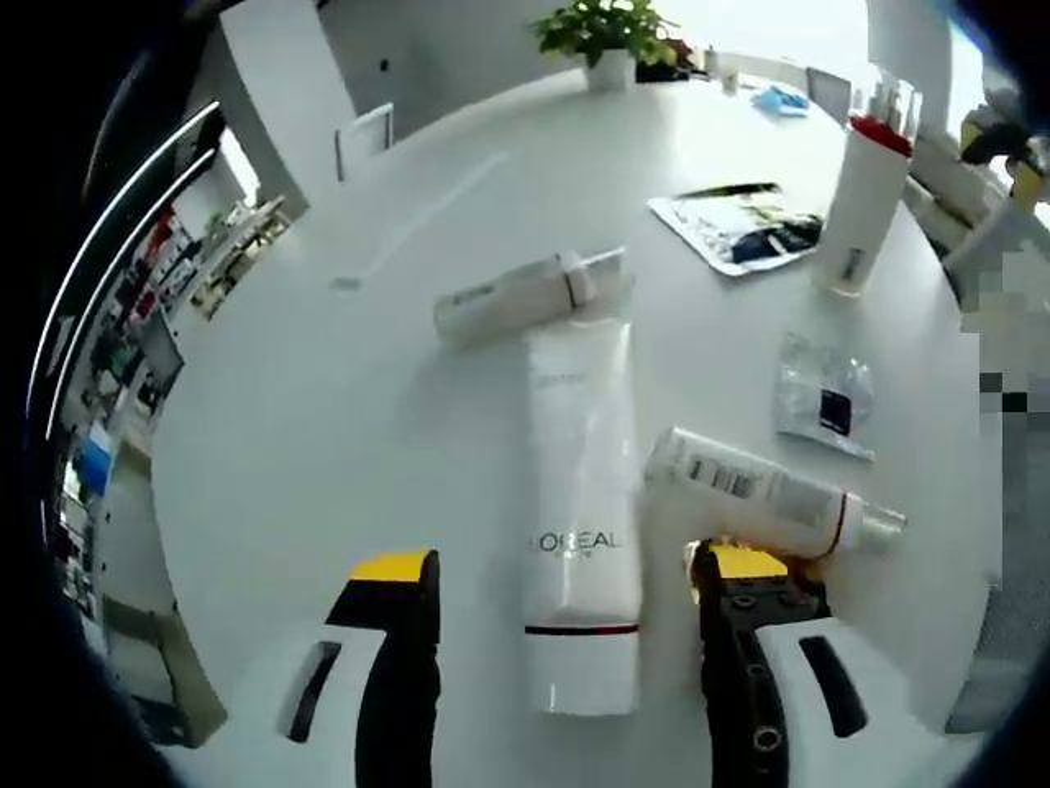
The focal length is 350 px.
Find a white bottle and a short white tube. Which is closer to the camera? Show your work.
White bottle: at (765, 486), depth ≈ 10.8 cm
Short white tube: at (525, 297), depth ≈ 18.9 cm
Compare the depths: 10.8 < 18.9
Answer: white bottle
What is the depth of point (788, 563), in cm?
11.0
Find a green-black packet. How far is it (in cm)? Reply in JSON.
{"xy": [740, 225], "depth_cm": 22.1}
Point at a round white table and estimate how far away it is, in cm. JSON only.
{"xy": [328, 427], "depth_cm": 20.1}
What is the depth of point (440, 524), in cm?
15.5
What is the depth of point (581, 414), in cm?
14.9
